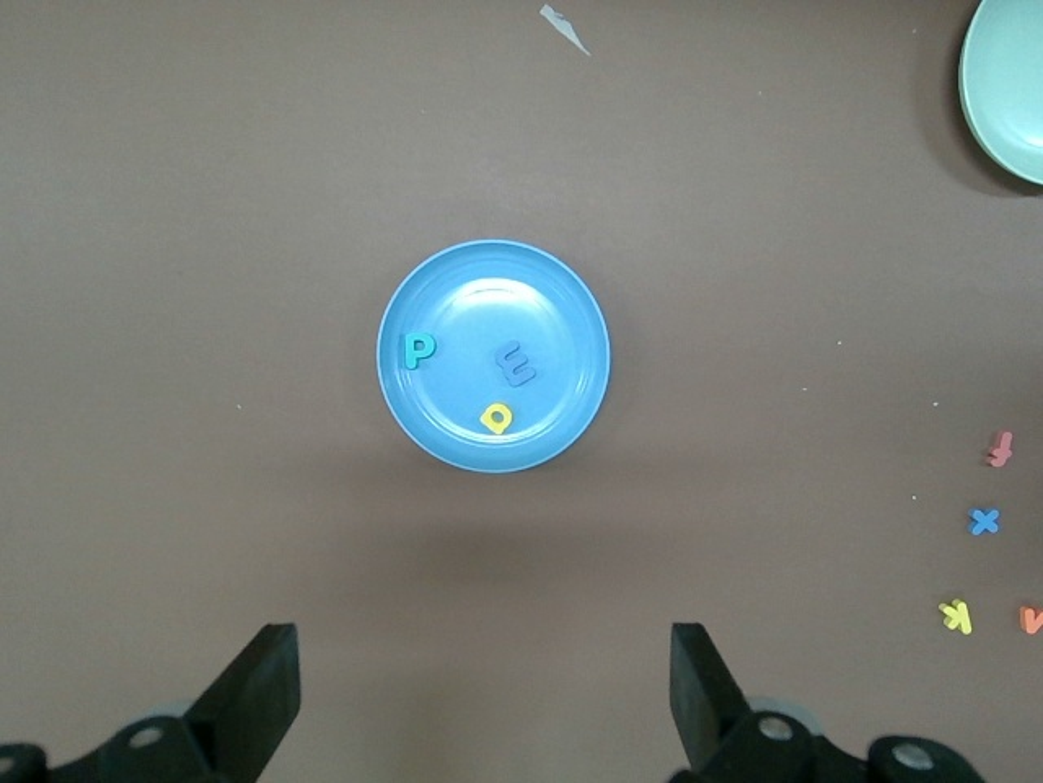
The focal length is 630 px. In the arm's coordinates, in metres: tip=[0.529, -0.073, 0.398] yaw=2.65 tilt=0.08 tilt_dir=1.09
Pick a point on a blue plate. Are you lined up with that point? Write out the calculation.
Blue plate: at (494, 358)
Spot straight below the gripper: (514, 396)
Error right in the picture ≈ -0.017 m
Error up in the picture ≈ 0.034 m
Picture right, in the arm's axes = (cos(yaw), sin(yaw)) = (cos(2.65), sin(2.65)) = (-0.882, 0.472)
Picture up, in the arm's axes = (-sin(yaw), cos(yaw)) = (-0.472, -0.882)
Move = error right × picture right + error up × picture up = -0.017 × (-0.882, 0.472) + 0.034 × (-0.472, -0.882) = (-0.001, -0.038) m
Target = tip + move = (0.529, -0.073) + (-0.001, -0.038) = (0.528, -0.111) m
Length of the move = √((-0.001)² + (-0.038)²) = 0.038 m
Lined up (within 0.02 m)? 0.038 ≥ 0.02, so no
